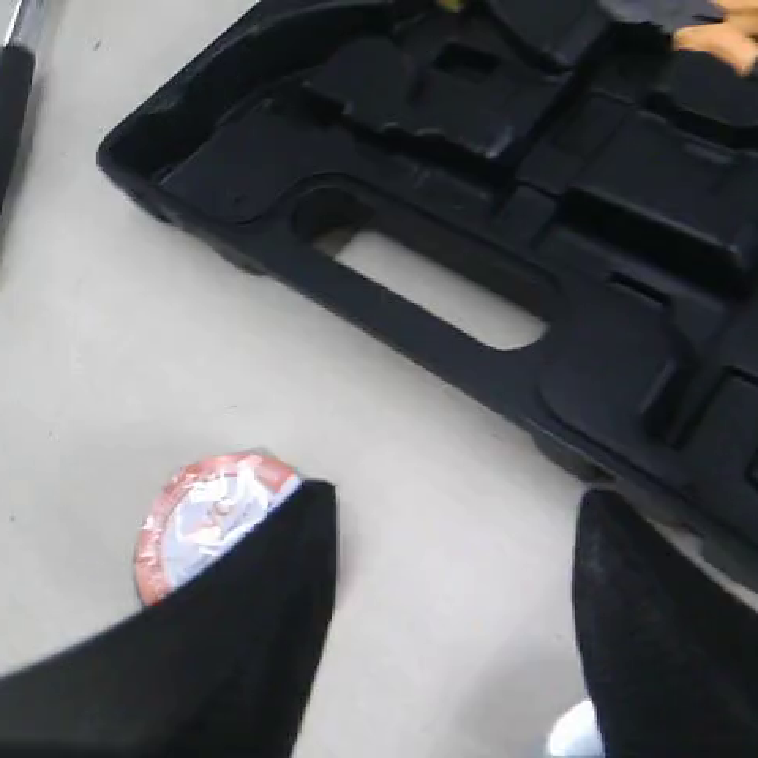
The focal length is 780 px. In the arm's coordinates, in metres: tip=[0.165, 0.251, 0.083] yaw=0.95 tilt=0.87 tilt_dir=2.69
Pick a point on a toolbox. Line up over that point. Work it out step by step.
Toolbox: pixel (720, 237)
Where the gripper would land: (505, 655)
Gap right in the picture ~ 0.070 m
Gap up in the picture ~ 0.115 m
Picture right, in the arm's axes = (cos(yaw), sin(yaw)) = (cos(0.95), sin(0.95)) = (0.582, 0.813)
Picture up, in the arm's axes = (-sin(yaw), cos(yaw)) = (-0.813, 0.582)
Move = gap right * picture right + gap up * picture up = 0.070 * (0.582, 0.813) + 0.115 * (-0.813, 0.582) = (-0.053, 0.124) m
Goal = tip + move = (0.165, 0.251) + (-0.053, 0.124) = (0.112, 0.375) m
Length of the move = sqrt((-0.053)**2 + 0.124**2) = 0.135 m
Lined up already (within 0.02 m)? 0.135 >= 0.02, so no
